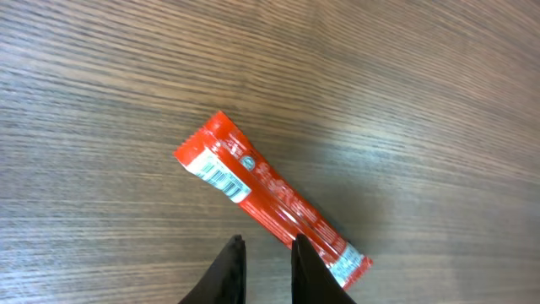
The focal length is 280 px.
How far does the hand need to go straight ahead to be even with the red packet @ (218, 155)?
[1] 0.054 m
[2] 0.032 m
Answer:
[1]
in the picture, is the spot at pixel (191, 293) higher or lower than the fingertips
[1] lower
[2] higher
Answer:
[1]
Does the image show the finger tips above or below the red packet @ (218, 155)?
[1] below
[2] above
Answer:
[1]
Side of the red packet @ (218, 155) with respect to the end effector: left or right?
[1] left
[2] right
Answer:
[1]
